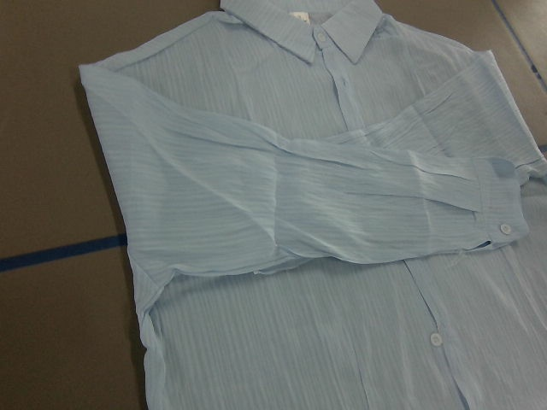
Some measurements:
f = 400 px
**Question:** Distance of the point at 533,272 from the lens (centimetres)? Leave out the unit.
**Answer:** 45.8

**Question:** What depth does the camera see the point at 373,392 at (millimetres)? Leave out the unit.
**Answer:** 343

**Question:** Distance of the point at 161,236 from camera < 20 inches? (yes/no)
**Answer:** yes

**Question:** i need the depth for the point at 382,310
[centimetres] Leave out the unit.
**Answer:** 37.4

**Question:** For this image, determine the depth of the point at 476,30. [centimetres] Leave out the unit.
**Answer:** 60.4

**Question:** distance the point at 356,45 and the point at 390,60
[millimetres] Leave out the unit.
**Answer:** 49

